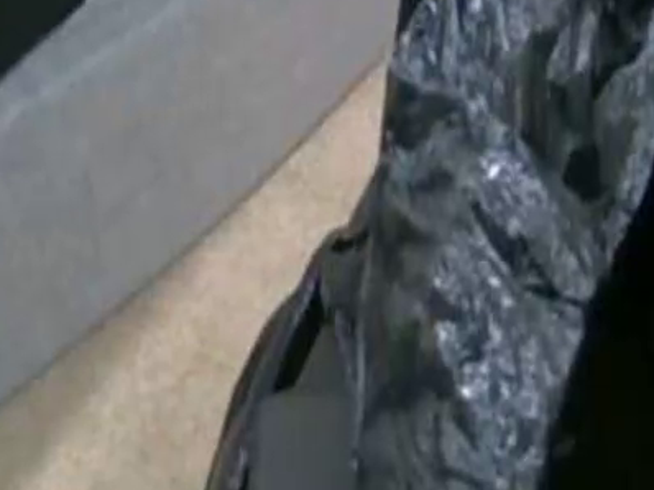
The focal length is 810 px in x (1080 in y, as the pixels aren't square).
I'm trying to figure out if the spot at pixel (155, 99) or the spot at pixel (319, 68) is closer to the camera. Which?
the spot at pixel (155, 99)

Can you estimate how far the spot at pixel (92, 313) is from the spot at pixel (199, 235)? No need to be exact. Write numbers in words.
eleven centimetres

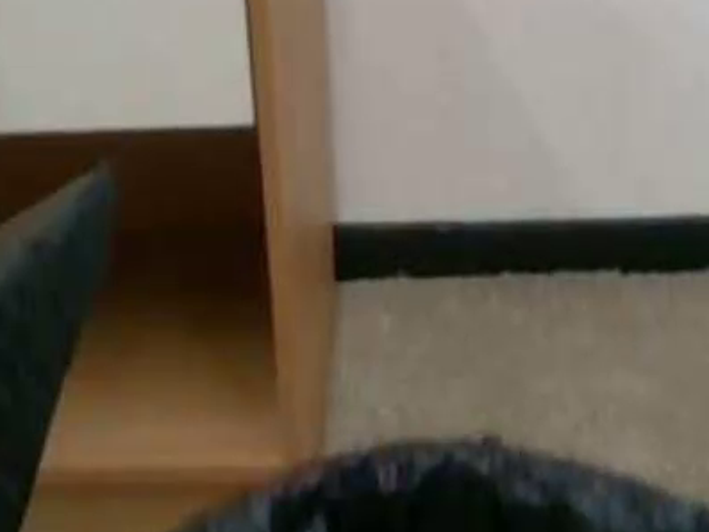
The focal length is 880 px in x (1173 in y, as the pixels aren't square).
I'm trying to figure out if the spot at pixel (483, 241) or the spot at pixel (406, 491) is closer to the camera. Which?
the spot at pixel (406, 491)

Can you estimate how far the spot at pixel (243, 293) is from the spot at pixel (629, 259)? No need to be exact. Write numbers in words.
forty-two centimetres

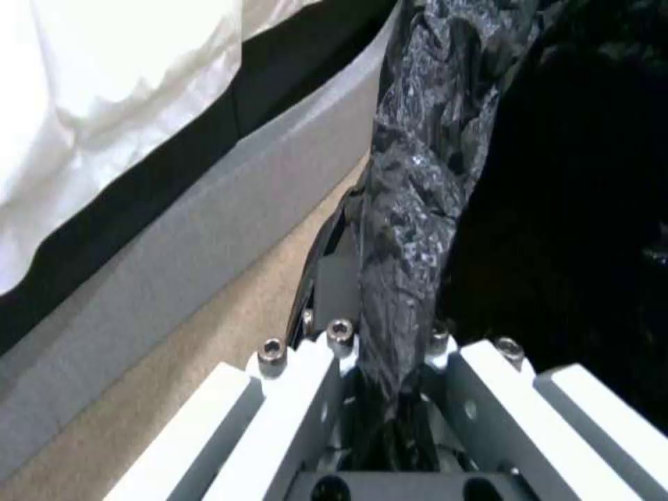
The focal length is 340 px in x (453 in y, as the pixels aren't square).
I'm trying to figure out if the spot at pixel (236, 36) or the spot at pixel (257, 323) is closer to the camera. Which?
the spot at pixel (236, 36)

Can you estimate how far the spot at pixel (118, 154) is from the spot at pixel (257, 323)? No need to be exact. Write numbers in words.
thirty-two centimetres

